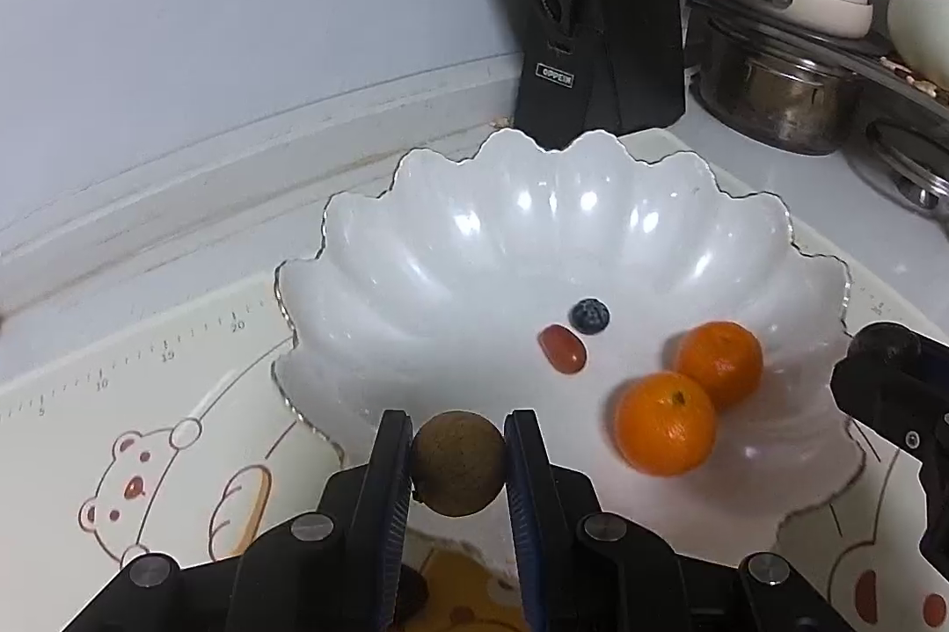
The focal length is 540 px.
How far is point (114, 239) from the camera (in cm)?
35.9
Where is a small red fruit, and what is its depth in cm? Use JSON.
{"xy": [563, 350], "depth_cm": 27.4}
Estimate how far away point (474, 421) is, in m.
0.115
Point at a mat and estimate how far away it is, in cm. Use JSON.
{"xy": [51, 483], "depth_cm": 22.6}
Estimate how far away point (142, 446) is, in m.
0.250
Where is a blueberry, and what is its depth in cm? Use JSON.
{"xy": [589, 315], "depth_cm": 28.9}
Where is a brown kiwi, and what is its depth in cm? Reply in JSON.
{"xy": [457, 461], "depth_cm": 10.7}
